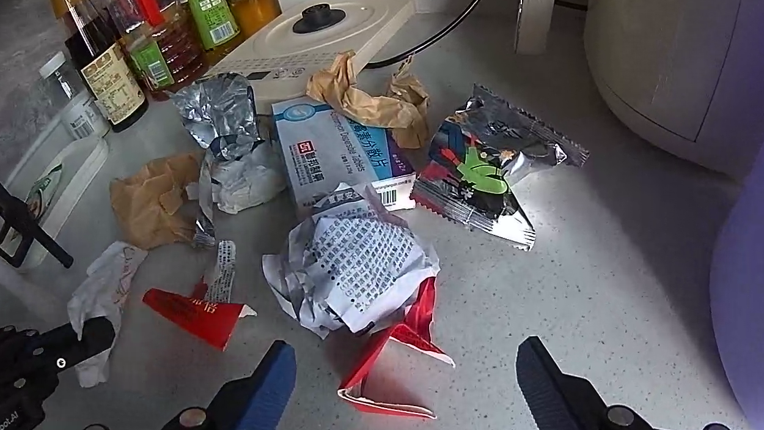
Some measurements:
**Question:** For someone standing across from the camera and looking straight back at it, is the balled printed paper leaflet to the right or left of the shiny printed snack packet located at (x=491, y=173)?
**Answer:** Right

**Question:** A person stands opposite the camera, facing it. Is 'reach right from the shiny printed snack packet located at (x=491, y=173)' the right advice for getting the balled printed paper leaflet?
**Answer:** Yes

